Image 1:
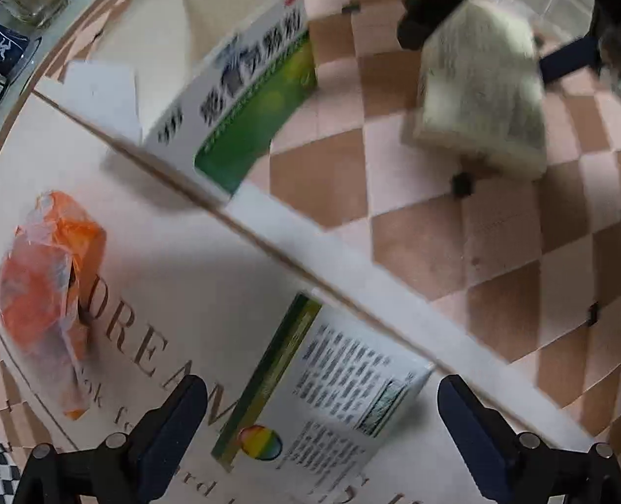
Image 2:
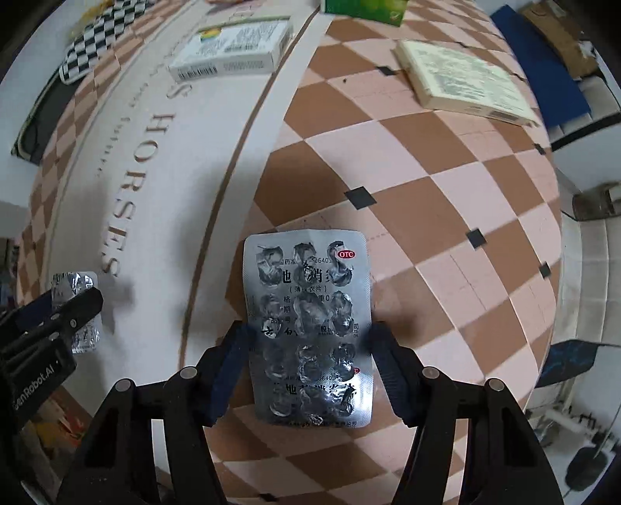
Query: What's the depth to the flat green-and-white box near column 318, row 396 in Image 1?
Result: Maybe 12.2 cm.
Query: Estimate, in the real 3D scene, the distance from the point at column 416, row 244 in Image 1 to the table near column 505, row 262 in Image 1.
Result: It comes to 4.6 cm.
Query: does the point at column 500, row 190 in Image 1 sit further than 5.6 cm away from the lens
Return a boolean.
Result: true
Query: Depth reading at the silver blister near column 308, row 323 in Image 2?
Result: That's 11.0 cm.
